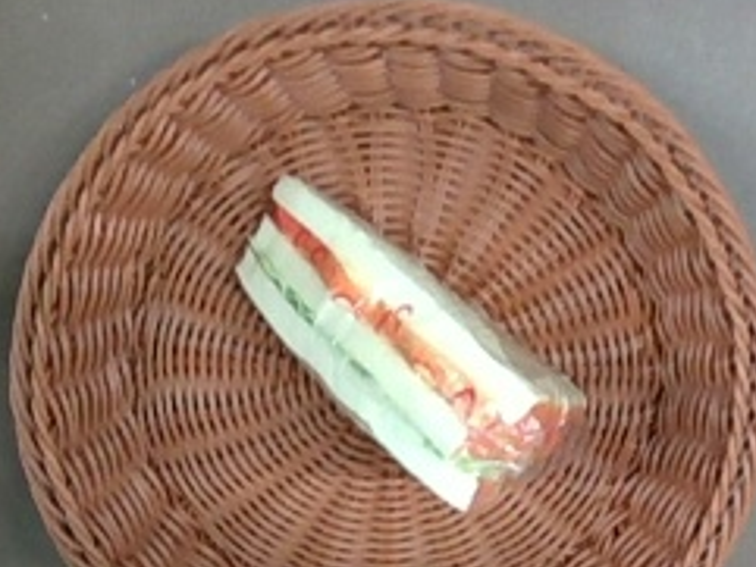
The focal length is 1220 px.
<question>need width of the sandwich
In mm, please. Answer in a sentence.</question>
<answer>The breadth of the sandwich is about 54 mm.</answer>
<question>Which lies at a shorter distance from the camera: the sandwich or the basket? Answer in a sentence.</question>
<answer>In this photo, of the sandwich and the basket, the one closer to the camera is the sandwich.</answer>
